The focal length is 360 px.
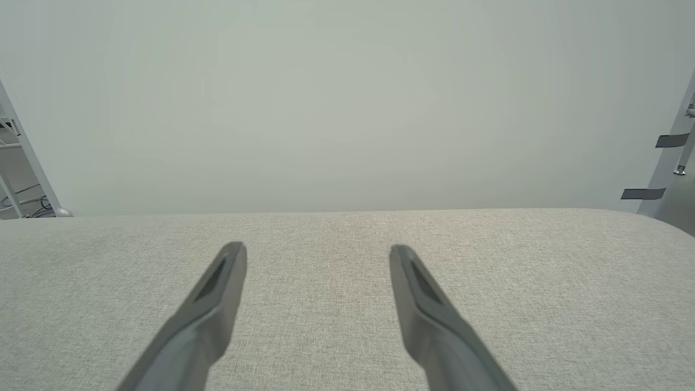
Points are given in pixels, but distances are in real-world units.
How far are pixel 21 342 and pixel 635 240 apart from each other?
23.36 inches

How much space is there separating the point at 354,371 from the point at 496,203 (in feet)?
1.688

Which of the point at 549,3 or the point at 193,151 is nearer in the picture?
the point at 549,3

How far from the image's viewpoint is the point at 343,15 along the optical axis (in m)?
0.549

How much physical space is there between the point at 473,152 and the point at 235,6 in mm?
446

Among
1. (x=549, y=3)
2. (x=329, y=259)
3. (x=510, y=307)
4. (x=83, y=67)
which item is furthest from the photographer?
(x=83, y=67)

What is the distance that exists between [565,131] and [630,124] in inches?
3.71

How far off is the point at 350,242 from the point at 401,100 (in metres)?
0.303

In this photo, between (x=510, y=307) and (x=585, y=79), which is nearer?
(x=510, y=307)

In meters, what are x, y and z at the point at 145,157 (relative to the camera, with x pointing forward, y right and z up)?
(0.679, -0.399, 0.076)

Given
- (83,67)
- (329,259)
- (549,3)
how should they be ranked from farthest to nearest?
(83,67), (549,3), (329,259)

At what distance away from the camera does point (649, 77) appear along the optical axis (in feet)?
1.865

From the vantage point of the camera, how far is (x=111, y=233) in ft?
1.388

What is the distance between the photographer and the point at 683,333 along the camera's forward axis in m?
0.281

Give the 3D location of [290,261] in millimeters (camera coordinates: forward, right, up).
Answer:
(357, -57, -67)

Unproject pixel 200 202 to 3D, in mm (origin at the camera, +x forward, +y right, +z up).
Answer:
(718, -304, -14)

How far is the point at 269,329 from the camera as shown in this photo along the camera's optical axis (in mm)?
274

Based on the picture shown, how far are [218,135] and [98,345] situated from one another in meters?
0.455

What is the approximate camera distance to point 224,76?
0.598 metres

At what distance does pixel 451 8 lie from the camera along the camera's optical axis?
21.24 inches

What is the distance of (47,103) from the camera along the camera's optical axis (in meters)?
0.640

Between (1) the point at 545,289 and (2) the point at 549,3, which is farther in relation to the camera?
(2) the point at 549,3

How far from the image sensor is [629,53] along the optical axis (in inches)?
21.82
